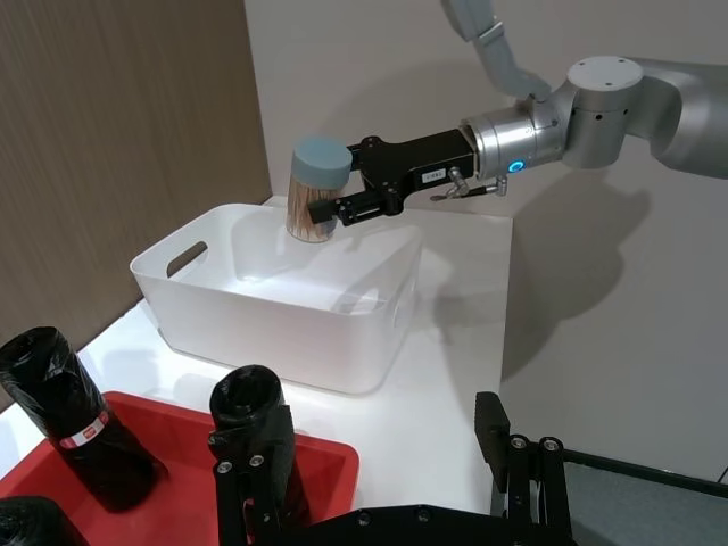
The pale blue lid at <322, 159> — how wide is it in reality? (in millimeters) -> 49mm
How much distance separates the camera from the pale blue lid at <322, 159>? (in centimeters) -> 36.9cm
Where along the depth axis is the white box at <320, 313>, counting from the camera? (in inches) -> 16.1in
